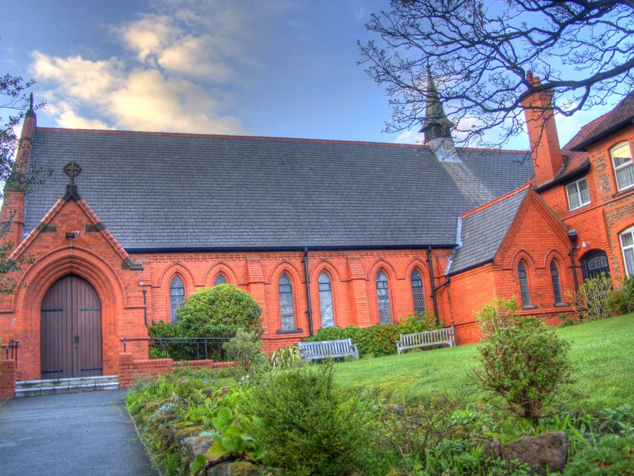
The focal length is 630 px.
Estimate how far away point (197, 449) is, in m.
7.258
